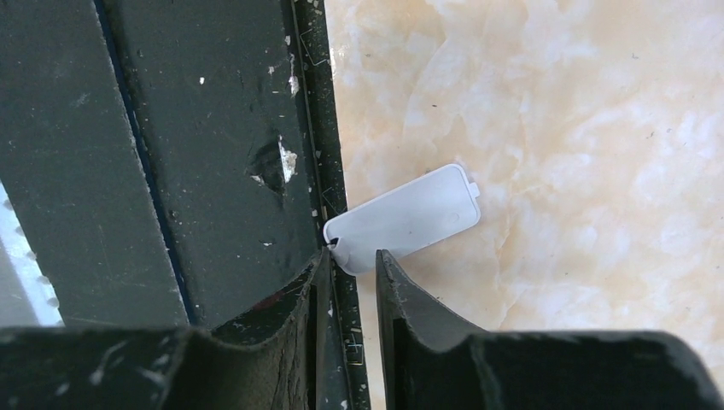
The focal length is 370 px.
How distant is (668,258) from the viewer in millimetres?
157

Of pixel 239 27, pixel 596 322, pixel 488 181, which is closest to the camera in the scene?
pixel 239 27

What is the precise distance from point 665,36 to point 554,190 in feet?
0.210

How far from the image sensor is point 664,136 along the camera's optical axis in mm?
140

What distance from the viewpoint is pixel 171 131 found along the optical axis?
135 mm

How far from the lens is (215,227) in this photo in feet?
0.483

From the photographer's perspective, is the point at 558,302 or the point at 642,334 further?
the point at 558,302

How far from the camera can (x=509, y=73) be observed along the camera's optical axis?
0.132 m

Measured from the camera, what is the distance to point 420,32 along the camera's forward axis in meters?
0.128

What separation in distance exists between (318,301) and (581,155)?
0.374ft

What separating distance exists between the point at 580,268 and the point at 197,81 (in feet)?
0.558

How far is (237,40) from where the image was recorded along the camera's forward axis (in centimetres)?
12.6

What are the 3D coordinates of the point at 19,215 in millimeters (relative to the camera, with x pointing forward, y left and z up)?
(139, 131, -3)

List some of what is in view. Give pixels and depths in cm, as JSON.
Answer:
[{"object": "thin white battery cover", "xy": [403, 229], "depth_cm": 15.1}]

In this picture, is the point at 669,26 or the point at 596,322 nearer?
the point at 669,26

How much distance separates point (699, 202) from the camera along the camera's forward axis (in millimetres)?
148

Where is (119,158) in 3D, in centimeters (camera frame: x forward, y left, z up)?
(13.4, 8.9, 1.8)

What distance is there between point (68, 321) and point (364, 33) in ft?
0.553
